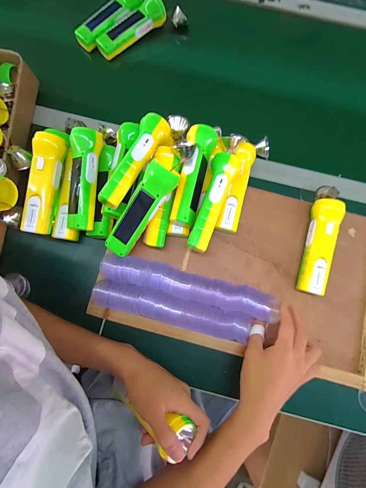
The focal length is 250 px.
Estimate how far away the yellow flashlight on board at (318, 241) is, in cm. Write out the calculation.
Edges: (334, 187), (306, 293)
Actual span ≈ 19.2 cm
Apparent span = √((334 − 306)² + (293 − 187)²) = 110 px
Distance = focal length × actual span / apparent span = 250 × 19.2 / 110 = 43.6 cm
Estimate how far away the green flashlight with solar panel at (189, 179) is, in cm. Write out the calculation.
Edges: (204, 124), (182, 236)
Actual span ≈ 18.9 cm
Apparent span = √((204 − 182)² + (236 − 124)²) = 114 px
Distance = focal length × actual span / apparent span = 250 × 18.9 / 114 = 41.4 cm
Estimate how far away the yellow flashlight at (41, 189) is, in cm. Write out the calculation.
Edges: (55, 130), (40, 234)
Actual span ≈ 17.9 cm
Apparent span = √((55 − 40)² + (234 − 130)²) = 105 px
Distance = focal length × actual span / apparent span = 250 × 17.9 / 105 = 42.6 cm
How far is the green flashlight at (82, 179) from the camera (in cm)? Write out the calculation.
Edges: (86, 127), (82, 231)
Actual span ≈ 17.3 cm
Apparent span = √((86 − 82)² + (231 − 127)²) = 104 px
Distance = focal length × actual span / apparent span = 250 × 17.3 / 104 = 41.6 cm
